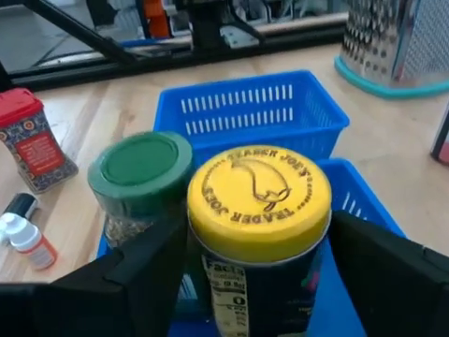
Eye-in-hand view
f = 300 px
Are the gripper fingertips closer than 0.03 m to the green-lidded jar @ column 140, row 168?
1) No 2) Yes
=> 1
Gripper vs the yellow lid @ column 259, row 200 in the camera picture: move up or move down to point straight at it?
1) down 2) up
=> 2
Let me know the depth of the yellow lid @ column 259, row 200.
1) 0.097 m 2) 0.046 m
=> 1
